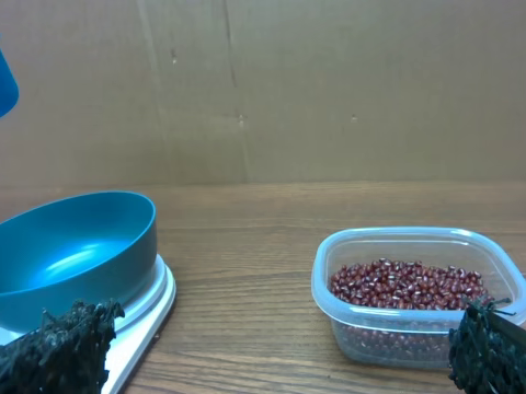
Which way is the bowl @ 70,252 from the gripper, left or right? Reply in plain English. Left.
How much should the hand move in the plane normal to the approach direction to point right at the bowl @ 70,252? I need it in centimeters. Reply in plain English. Move the gripper 24.0 cm left and 14.6 cm down.
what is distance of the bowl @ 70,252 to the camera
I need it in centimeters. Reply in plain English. About 38.6 cm.
